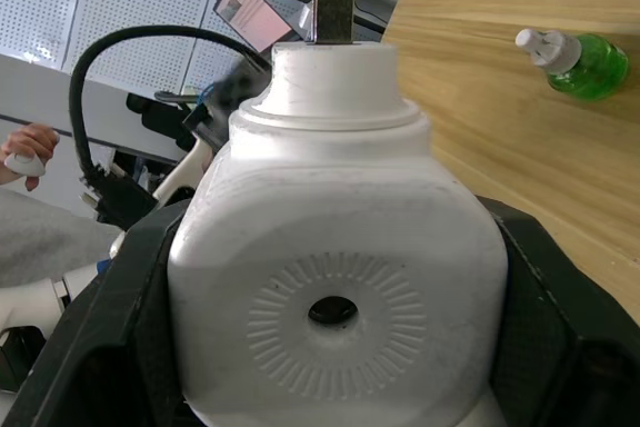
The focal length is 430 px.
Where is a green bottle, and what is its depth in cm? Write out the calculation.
Location: (585, 66)
Edges: (568, 94), (573, 36)
Size in the image = √((573 - 568)² + (94 - 36)²) = 58 px
True size ≈ 4.3 cm
Depth = focal length × true size / size in the image = 430 × 4.3 / 58 = 31.9 cm
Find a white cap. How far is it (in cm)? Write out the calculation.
Location: (555, 51)
Edges: (517, 38), (577, 61)
Size in the image = √((577 - 517)² + (61 - 38)²) = 64 px
True size ≈ 4.4 cm
Depth = focal length × true size / size in the image = 430 × 4.4 / 64 = 29.6 cm
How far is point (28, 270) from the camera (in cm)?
64.8
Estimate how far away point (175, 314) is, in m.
0.07
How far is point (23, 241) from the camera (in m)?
0.67
